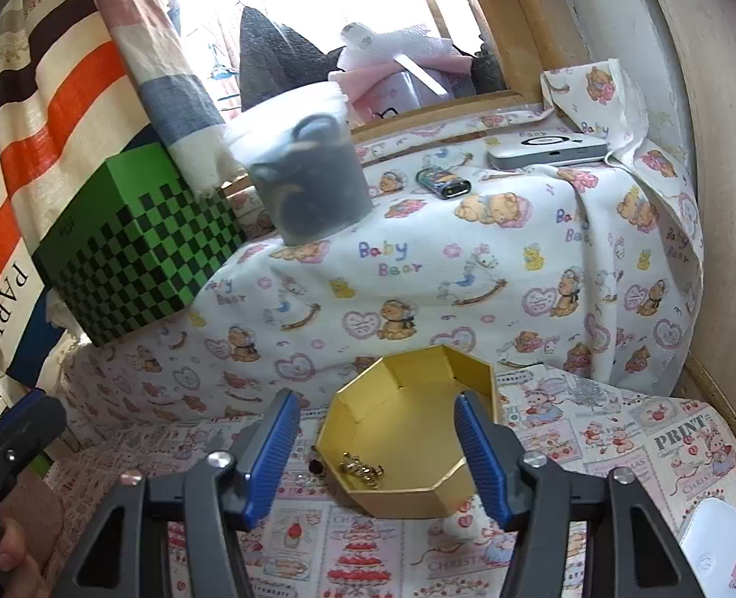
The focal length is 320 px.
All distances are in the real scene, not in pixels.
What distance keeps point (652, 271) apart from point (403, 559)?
0.277 m

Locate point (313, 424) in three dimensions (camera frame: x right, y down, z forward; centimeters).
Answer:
(-4.9, 11.0, 26.7)

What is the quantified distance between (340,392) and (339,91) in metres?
0.223

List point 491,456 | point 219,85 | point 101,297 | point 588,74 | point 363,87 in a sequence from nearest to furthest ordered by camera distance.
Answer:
point 491,456
point 588,74
point 101,297
point 363,87
point 219,85

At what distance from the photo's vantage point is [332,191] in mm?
212

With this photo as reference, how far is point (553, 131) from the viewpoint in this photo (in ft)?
0.778

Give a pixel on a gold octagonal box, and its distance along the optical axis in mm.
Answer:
[405, 432], 225 mm

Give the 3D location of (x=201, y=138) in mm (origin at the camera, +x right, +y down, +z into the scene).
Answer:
(-137, -134, 217)

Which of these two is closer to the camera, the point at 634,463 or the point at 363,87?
the point at 634,463

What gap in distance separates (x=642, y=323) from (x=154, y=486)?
1.110 feet

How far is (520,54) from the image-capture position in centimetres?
24.1

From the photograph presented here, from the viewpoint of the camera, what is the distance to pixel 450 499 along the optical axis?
0.147m

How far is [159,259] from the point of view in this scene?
199mm

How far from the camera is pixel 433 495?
0.140 m

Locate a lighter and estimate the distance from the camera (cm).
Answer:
(443, 182), 20.7 cm

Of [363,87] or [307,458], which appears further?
[363,87]

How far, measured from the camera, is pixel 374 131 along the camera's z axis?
30.4 centimetres

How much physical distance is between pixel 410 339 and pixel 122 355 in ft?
1.041

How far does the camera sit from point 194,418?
32.4cm
